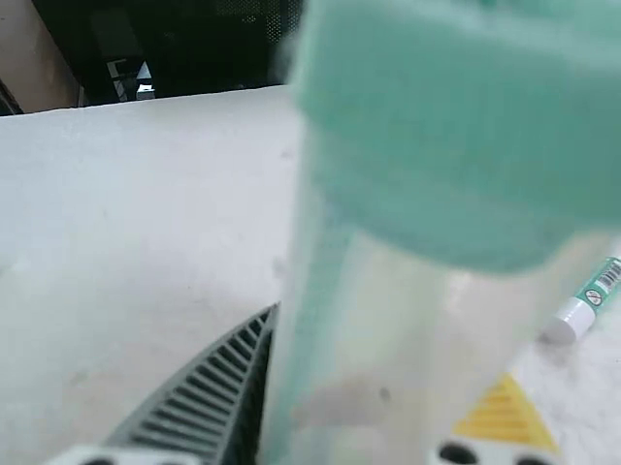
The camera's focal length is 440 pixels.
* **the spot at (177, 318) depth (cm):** 26.6
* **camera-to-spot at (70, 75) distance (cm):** 125.2
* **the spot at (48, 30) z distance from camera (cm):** 118.7
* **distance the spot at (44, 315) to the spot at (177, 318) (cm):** 8.2
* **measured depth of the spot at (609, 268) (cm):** 26.9
